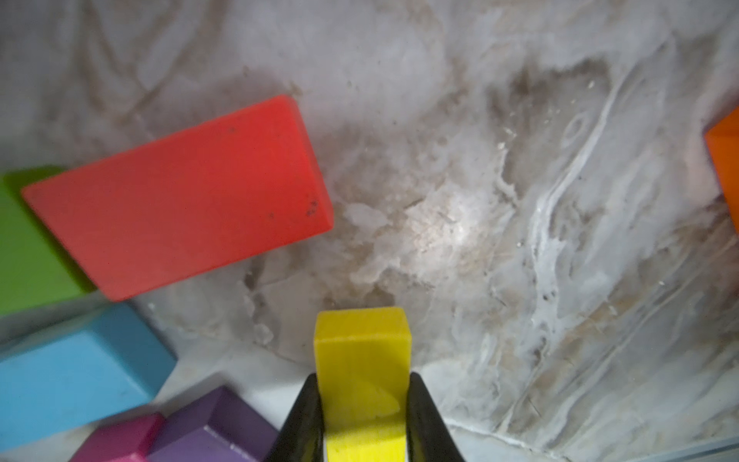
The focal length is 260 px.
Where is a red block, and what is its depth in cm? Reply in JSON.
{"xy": [216, 193], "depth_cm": 5.9}
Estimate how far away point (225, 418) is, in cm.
9.3
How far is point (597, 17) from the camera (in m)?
0.07
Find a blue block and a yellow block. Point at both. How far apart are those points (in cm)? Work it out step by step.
Blue block: at (91, 368), depth ≈ 7.3 cm
Yellow block: at (363, 339), depth ≈ 7.7 cm
Offset in the image plane ≈ 7.8 cm
Depth offset = 7.7 - 7.3 = 0.4 cm
Distance = √(offset in the image plane² + depth offset²) = √(7.8² + 0.4²) = 7.8 cm
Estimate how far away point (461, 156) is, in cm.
7.5
